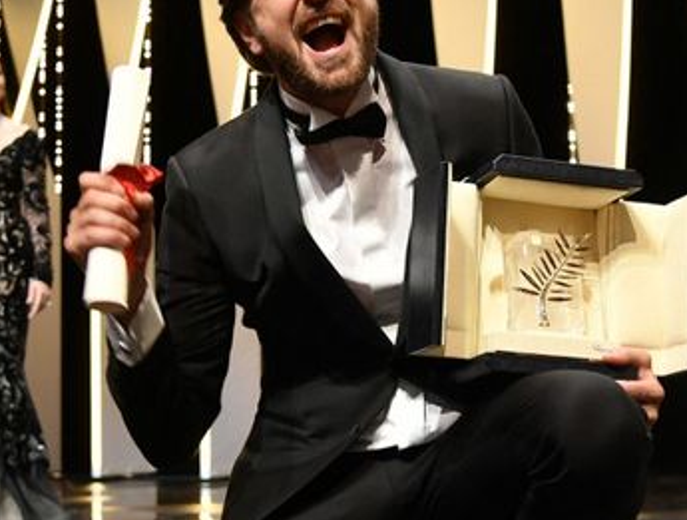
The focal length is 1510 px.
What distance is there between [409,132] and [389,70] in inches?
4.0

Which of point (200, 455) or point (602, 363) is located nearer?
point (602, 363)

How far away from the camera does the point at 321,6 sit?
183 centimetres

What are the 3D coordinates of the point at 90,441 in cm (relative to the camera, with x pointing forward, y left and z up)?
(679, 112, -81)

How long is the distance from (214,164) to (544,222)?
0.42 metres

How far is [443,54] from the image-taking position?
20.4ft

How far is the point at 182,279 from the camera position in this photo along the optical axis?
1897 millimetres

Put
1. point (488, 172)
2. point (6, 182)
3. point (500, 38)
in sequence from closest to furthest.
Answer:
point (488, 172) → point (6, 182) → point (500, 38)

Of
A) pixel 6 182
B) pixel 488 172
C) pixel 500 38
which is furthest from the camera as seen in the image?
pixel 500 38

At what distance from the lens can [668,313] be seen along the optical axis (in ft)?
5.78

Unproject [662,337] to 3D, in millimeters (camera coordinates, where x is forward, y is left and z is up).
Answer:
(1768, -376, -91)

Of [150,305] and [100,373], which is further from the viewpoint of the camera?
[100,373]

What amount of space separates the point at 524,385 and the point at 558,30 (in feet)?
15.3

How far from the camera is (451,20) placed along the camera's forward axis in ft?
20.6

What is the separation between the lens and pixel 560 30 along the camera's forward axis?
20.7ft

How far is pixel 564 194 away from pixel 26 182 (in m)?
3.30

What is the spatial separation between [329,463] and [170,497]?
4111 mm

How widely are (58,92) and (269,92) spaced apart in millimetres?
5157

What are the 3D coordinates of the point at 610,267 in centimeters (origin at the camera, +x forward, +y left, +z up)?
(178, -32, -1)

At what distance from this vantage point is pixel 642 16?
6150 millimetres

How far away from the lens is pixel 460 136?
1.91 meters

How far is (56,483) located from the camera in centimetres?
664

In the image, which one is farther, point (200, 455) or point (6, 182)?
point (200, 455)
